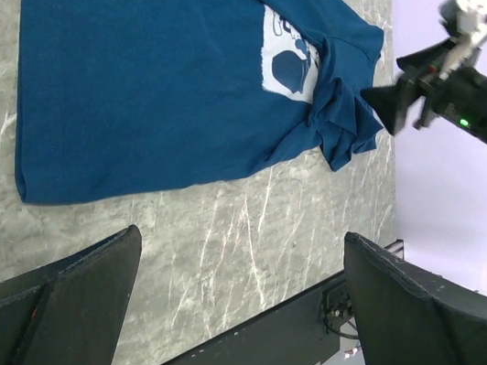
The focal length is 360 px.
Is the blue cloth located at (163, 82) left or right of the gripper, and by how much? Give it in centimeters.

About 8.0 cm to the left, I think.

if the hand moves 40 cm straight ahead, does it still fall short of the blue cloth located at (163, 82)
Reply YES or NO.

NO.

